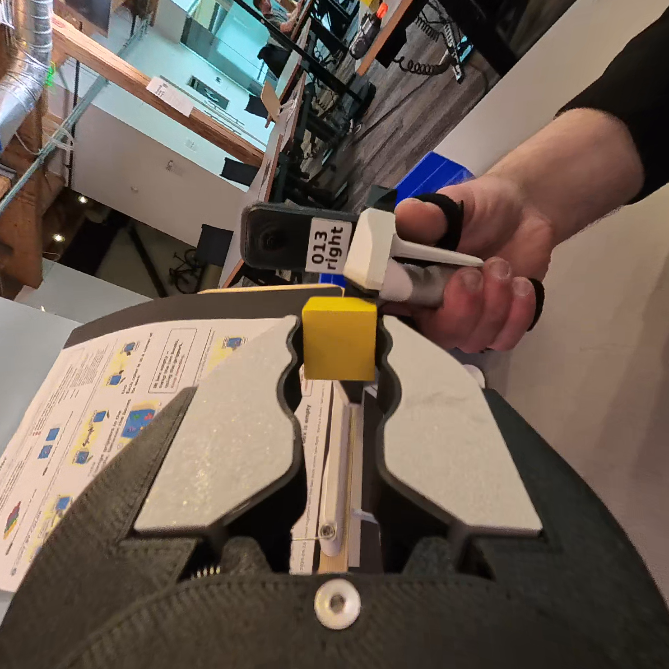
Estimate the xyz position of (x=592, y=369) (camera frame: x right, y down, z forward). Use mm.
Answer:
(233, 32, 324)

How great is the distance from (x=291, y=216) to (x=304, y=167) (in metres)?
5.01

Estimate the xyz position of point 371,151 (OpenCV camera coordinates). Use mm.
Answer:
(322, -1607, 3279)

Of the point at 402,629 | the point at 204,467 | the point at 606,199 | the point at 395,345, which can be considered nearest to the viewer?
the point at 402,629

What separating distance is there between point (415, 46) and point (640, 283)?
3.72 meters

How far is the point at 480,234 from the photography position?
223 mm

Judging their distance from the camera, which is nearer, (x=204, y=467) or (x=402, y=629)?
(x=402, y=629)

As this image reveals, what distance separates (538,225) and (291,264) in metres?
0.17

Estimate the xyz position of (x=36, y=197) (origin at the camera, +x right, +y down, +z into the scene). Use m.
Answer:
(-4.065, -1.870, 5.121)

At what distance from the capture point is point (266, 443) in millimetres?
77

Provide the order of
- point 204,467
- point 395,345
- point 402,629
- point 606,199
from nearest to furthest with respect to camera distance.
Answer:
1. point 402,629
2. point 204,467
3. point 395,345
4. point 606,199

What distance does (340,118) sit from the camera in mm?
4272

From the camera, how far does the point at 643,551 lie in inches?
9.82

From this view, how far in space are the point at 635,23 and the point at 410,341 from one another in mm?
571

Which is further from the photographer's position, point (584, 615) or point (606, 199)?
point (606, 199)

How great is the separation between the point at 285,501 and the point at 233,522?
0.035 feet

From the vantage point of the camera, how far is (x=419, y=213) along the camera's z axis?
0.635 ft

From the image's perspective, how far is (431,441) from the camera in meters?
0.08

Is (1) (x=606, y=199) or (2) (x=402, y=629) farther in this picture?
(1) (x=606, y=199)

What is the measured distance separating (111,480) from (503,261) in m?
0.21

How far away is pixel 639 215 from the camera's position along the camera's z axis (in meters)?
0.34

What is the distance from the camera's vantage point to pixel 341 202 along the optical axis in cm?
345.8

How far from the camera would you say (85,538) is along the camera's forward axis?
5.9 centimetres
